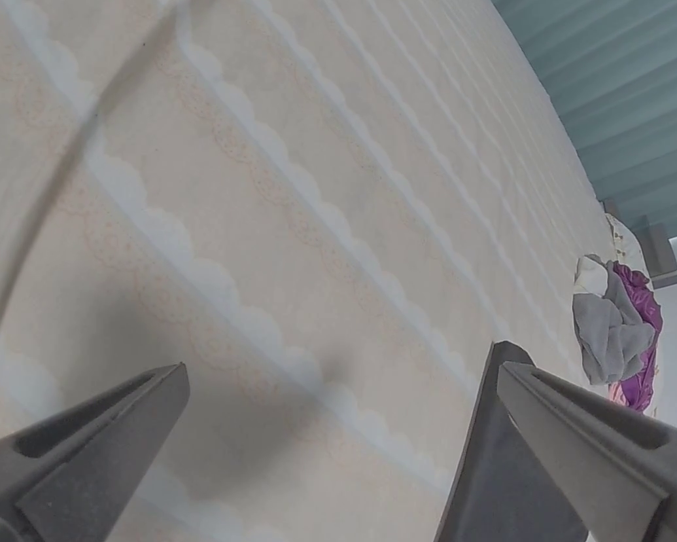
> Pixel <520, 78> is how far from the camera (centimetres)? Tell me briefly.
The camera sees pixel <520, 78> at a depth of 69 cm.
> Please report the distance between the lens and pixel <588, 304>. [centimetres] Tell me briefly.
Pixel <588, 304> has a depth from the camera of 49 cm.
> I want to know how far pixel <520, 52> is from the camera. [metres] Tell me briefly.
In camera coordinates, pixel <520, 52> has a depth of 0.88 m.
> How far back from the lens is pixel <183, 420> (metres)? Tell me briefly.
The camera sees pixel <183, 420> at a depth of 0.12 m.
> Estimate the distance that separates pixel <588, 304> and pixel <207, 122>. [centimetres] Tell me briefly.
From pixel <588, 304> to pixel <207, 122> it is 60 cm.
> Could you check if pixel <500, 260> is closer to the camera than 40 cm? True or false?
True
